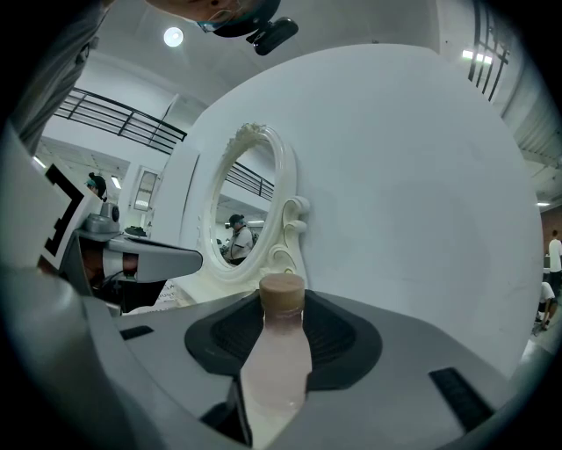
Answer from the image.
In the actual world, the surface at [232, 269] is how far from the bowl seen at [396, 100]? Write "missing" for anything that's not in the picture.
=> missing
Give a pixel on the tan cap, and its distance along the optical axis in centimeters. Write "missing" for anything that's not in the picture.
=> [281, 294], 8.3 centimeters
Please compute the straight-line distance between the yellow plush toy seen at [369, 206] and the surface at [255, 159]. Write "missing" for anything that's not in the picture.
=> missing
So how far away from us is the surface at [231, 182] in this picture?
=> 63.2 centimeters
